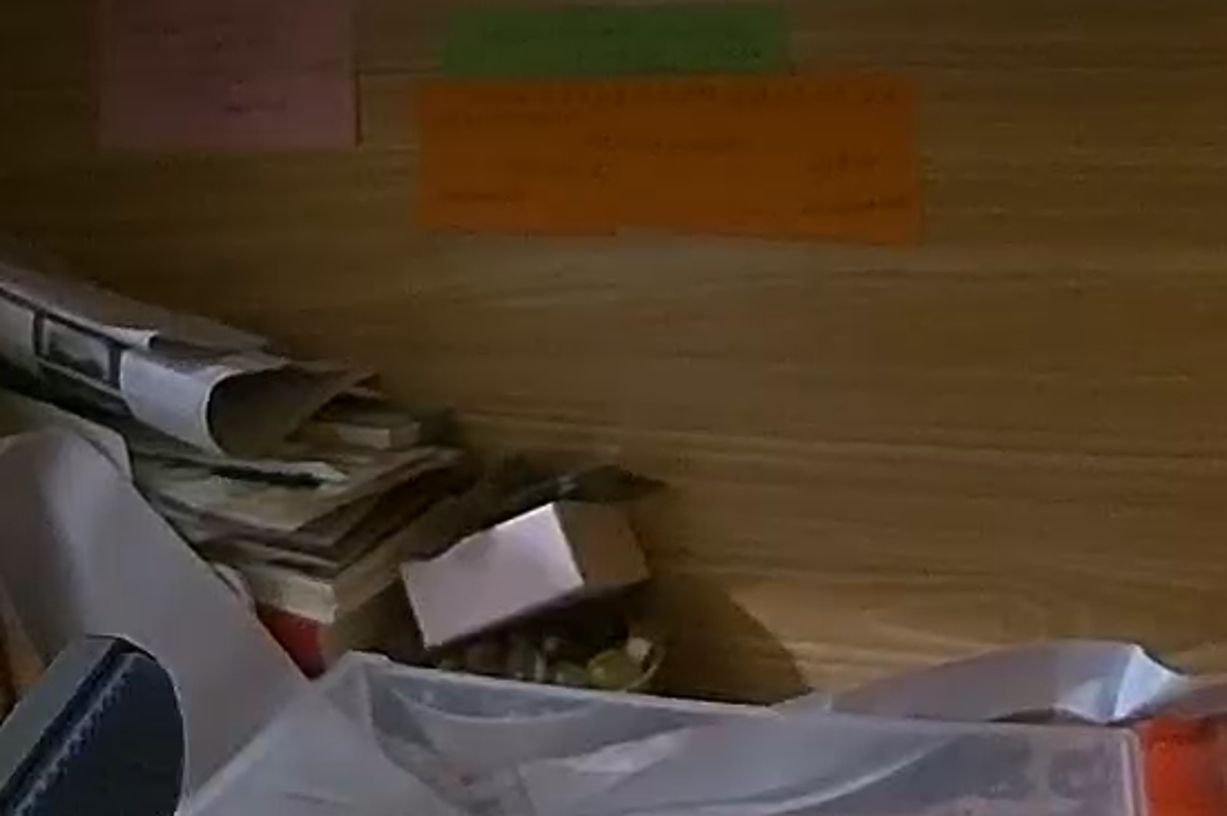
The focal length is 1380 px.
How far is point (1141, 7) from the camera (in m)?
0.467
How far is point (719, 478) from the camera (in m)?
0.548
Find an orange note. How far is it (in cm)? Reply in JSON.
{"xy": [817, 159], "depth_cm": 51.2}
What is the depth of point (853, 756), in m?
0.404
